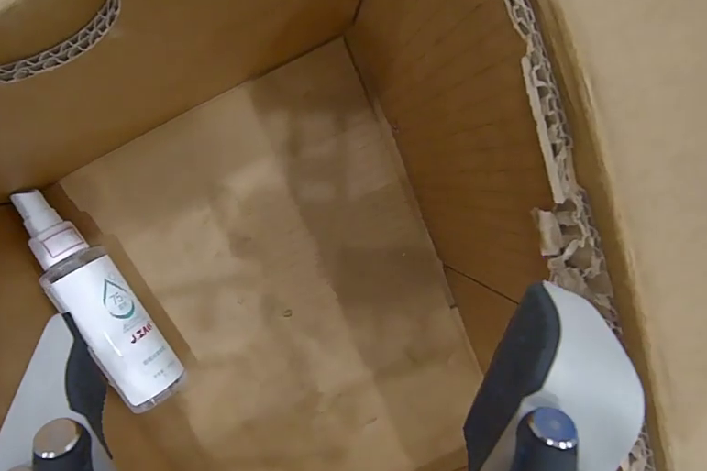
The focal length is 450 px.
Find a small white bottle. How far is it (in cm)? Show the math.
Location: (82, 280)
Endpoints: (20, 192), (164, 399)
Span in pixels = sqrt((164 - 20)^2 + (399 - 192)^2) = 252 px
True span ≈ 13.3 cm
Depth = focal length * true span / span in pixels = 450 * 13.3 / 252 = 23.8 cm
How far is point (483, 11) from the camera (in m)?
0.121
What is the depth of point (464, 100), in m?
0.156
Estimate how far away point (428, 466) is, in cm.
30.9
